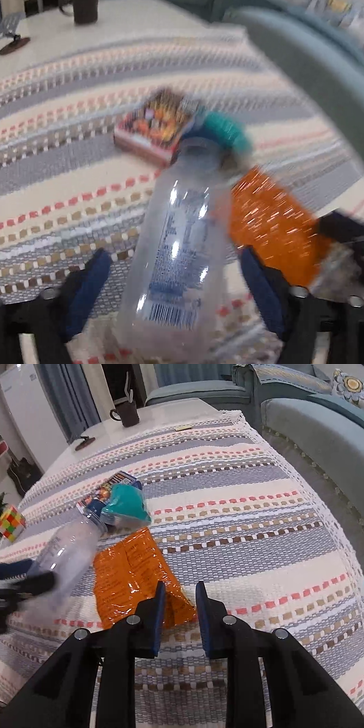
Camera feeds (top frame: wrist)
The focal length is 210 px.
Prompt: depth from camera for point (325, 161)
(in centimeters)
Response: approx. 24.3 centimeters

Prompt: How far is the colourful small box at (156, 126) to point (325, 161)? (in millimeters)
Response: approx. 228 millimeters

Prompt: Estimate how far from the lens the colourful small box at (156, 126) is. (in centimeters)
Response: approx. 19.2 centimeters

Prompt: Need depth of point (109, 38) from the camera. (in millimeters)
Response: approx. 328 millimeters

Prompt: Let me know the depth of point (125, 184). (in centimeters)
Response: approx. 17.4 centimeters

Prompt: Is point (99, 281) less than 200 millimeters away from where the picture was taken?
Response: yes

